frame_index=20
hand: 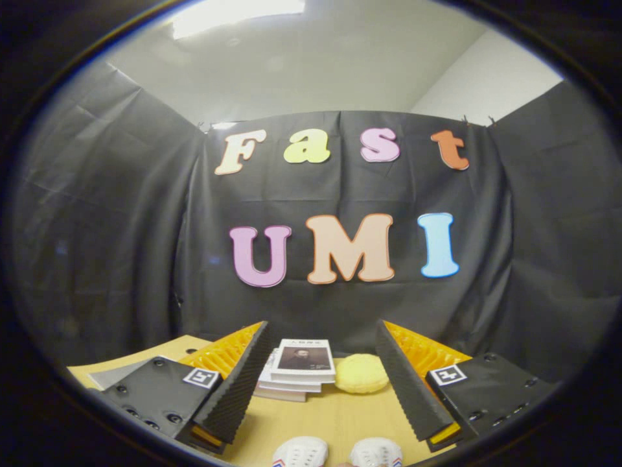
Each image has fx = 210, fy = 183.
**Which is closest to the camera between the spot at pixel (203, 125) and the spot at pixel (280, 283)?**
spot at pixel (280, 283)

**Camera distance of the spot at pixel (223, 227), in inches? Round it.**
40

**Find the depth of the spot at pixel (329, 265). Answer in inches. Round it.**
35

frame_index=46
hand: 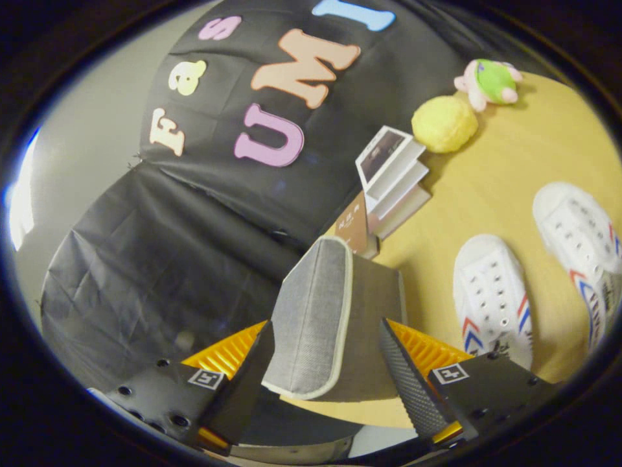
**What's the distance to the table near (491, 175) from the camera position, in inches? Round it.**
10

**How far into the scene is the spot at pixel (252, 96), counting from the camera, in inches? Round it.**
27

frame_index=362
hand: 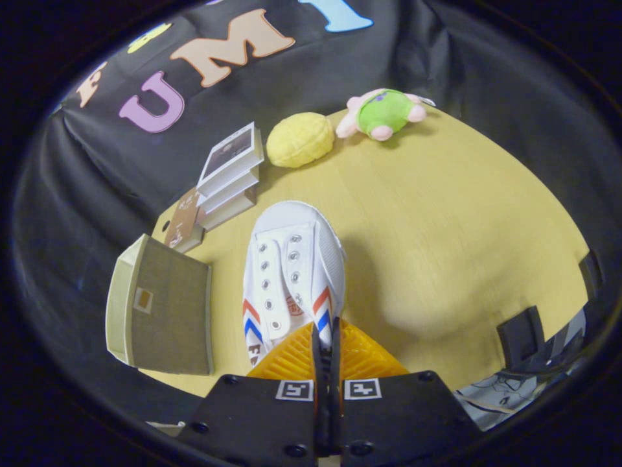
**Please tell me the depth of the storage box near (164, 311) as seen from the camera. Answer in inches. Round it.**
10

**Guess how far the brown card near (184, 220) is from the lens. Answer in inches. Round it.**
21

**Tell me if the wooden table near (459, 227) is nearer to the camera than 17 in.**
Yes

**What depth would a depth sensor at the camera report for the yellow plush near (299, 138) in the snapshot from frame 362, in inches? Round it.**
16

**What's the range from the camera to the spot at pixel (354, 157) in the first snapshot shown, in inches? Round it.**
38

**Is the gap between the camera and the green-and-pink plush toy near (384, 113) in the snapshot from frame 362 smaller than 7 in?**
No

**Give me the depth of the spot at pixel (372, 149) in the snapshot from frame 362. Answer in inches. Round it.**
16

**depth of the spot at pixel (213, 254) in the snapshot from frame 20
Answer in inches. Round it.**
39

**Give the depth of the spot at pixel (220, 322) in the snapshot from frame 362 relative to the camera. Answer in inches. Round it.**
13

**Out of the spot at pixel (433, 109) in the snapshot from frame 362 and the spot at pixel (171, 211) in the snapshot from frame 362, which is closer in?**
spot at pixel (433, 109) in the snapshot from frame 362

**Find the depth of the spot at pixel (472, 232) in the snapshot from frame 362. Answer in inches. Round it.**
9

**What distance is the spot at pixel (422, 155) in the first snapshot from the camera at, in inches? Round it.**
35

